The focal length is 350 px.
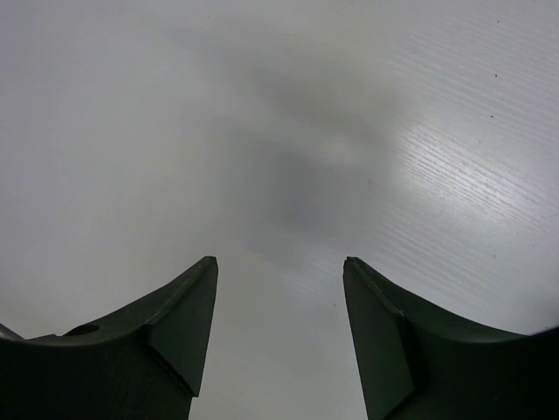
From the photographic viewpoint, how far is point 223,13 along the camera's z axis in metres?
0.261

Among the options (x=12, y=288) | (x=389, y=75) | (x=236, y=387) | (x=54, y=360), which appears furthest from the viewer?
(x=12, y=288)

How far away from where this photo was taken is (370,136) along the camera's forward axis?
0.838 feet

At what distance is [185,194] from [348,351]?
0.650 feet

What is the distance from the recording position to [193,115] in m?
0.285

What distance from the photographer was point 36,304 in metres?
0.379

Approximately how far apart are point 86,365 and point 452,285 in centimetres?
26.9

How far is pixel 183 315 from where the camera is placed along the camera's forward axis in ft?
0.327

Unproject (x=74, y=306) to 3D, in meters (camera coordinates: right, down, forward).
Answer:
(-0.227, 0.099, 0.365)

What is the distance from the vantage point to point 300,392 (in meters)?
0.321

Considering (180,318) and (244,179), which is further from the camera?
(244,179)

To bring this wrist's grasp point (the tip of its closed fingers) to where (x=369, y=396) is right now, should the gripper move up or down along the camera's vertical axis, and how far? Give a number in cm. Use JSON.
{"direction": "down", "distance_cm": 3.7}

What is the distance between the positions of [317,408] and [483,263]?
0.197 m

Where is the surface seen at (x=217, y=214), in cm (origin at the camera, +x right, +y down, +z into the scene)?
(-5.9, 0.0, 30.0)

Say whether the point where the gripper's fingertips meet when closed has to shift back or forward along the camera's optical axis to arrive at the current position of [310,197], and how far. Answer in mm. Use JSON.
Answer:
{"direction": "forward", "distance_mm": 128}

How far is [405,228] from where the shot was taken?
26.4 cm

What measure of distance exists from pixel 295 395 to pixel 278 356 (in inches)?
1.70

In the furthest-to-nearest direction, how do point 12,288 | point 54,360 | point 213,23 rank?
point 12,288 > point 213,23 > point 54,360

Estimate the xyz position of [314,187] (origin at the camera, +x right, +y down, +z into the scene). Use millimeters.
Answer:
(23, -21, 274)

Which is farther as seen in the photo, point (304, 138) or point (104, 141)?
point (104, 141)

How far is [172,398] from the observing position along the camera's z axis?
90mm

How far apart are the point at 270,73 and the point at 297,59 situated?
23 millimetres

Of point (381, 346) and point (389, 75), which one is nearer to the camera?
point (381, 346)

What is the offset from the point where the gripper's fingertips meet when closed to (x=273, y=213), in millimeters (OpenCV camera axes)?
(-7, -22, 138)

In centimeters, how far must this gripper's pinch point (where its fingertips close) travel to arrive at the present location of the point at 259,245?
14.9

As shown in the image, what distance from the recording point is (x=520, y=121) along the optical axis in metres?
0.230

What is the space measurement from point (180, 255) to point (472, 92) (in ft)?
0.886
